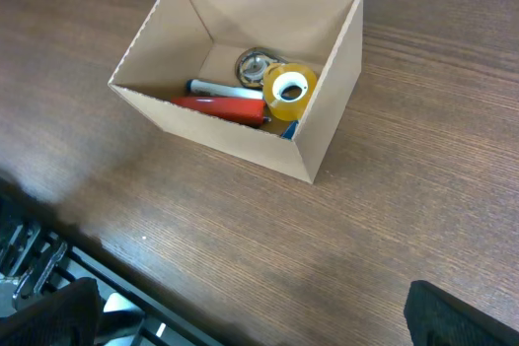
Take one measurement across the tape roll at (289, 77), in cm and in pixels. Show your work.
Real size ≈ 5.8 cm
Edge pixels: (290, 63), (290, 120)
Size in pixels = 120 - 63 = 57 px
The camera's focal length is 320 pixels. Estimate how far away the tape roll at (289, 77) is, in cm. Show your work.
Distance = focal length · real size / size in pixels = 320 · 5.8 / 57 = 32.6 cm
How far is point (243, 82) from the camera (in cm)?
36.4
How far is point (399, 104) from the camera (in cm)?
31.2
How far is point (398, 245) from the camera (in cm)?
27.4
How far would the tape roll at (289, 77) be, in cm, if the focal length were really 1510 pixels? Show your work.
Distance = focal length · real size / size in pixels = 1510 · 5.8 / 57 = 153.6 cm
